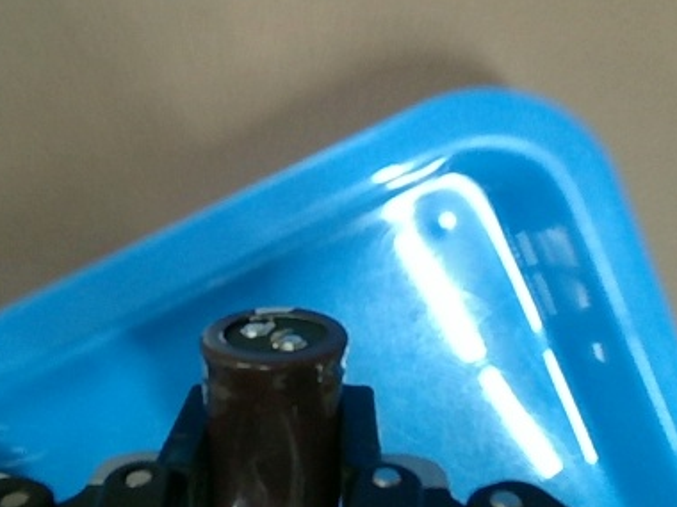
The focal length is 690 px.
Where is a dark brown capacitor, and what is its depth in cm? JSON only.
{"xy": [271, 356], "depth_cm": 12.7}
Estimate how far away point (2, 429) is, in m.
0.191
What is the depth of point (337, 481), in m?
0.135
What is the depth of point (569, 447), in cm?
21.0
